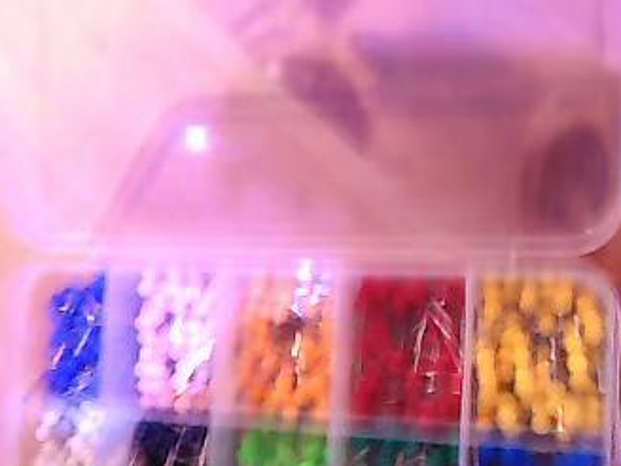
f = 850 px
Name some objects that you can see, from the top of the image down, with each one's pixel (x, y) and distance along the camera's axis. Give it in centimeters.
1. yellow push pin: [529, 298], 16.6 cm
2. yellow push pin: [561, 300], 16.3 cm
3. yellow push pin: [591, 324], 16.1 cm
4. yellow push pin: [523, 385], 16.2 cm
5. yellow push pin: [570, 408], 16.0 cm
6. yellow push pin: [591, 408], 15.9 cm
7. yellow push pin: [508, 417], 16.2 cm

